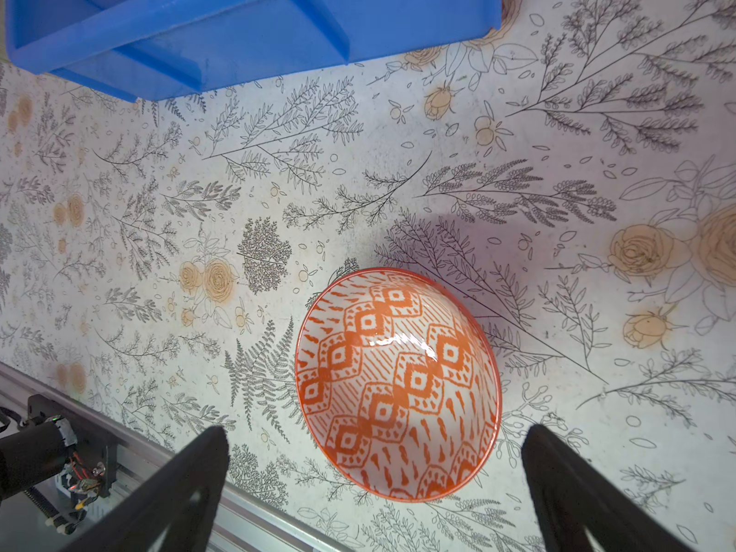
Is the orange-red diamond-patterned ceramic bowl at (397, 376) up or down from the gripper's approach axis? To aim directly at the orange-red diamond-patterned ceramic bowl at (397, 376), the end effector must shift, in its own frame, down.
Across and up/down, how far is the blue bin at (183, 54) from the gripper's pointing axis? The sideways and vertical offset from the gripper's axis to the blue bin at (183, 54) is 13.7 cm to the left and 11.7 cm up.
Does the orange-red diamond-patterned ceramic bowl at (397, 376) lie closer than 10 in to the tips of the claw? Yes.
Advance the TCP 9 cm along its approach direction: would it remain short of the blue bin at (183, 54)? Yes.
